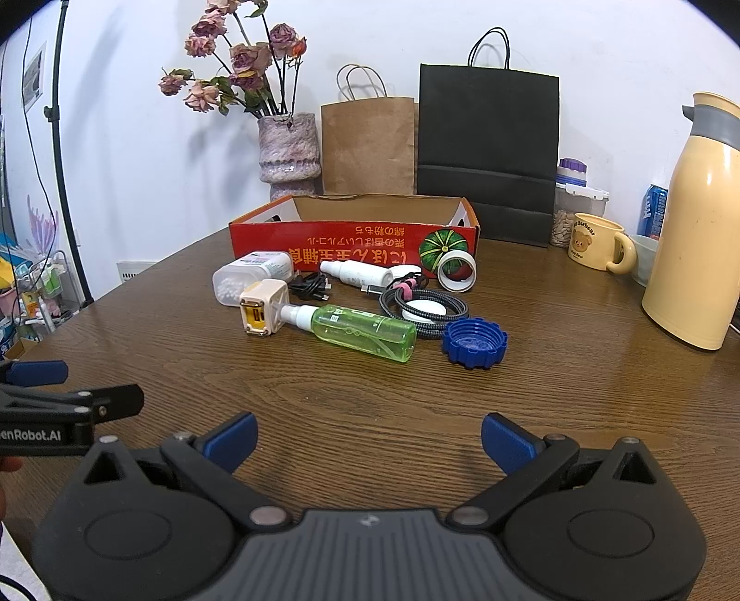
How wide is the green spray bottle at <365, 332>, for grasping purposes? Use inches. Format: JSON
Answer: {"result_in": 1.3}
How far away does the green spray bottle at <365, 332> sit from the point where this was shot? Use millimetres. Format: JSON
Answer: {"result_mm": 272}
